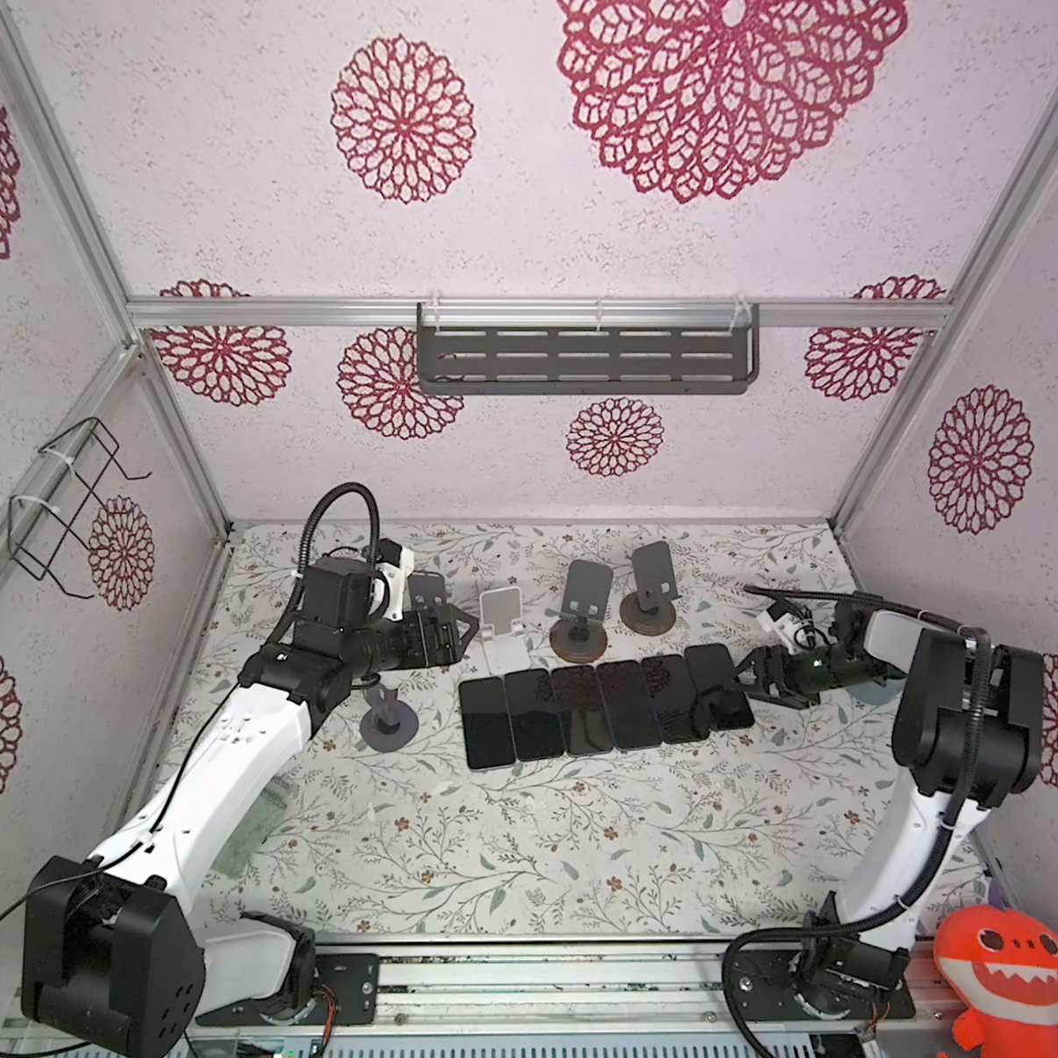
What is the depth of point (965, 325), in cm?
94.9
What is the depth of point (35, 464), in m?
0.785
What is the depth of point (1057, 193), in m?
0.802
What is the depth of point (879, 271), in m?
0.923
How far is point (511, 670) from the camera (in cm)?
103.5
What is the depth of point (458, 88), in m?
0.756
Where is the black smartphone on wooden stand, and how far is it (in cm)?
(532, 705), 100.0 cm
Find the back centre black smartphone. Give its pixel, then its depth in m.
(493, 746), 0.948 m
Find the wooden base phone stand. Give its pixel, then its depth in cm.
(579, 636), 106.1 cm
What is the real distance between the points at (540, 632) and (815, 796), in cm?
46.2
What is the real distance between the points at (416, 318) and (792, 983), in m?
0.949
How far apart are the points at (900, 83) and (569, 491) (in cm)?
71.2
